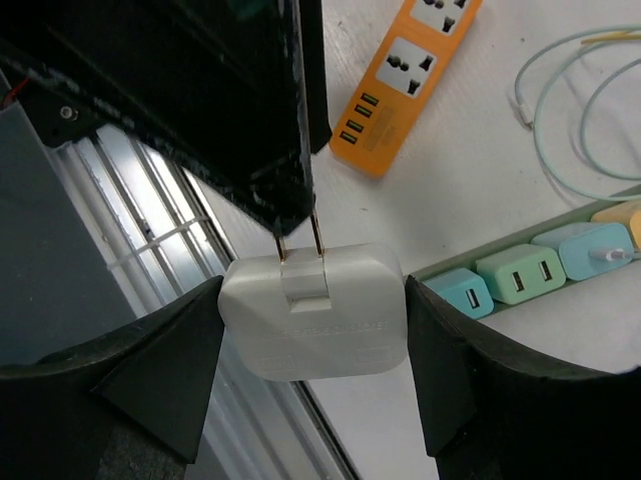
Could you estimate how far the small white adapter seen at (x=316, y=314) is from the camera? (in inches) Estimated at 5.2 in.
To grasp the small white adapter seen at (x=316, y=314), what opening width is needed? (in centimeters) roughly 6.2 cm
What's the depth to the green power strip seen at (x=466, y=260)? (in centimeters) The depth is 28.6 cm.
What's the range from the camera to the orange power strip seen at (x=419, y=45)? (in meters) That's 0.278 m.
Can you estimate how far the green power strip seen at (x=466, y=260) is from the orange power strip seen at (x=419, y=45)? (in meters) Best guess: 0.158 m.
